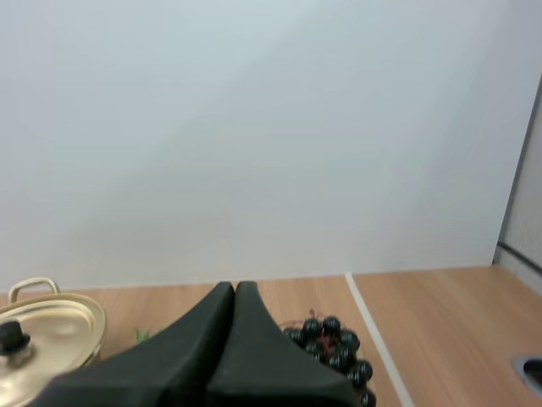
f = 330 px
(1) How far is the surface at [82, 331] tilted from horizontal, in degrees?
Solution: 5
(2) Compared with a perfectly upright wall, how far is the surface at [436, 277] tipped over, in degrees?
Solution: 90
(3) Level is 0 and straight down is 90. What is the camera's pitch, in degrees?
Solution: 22
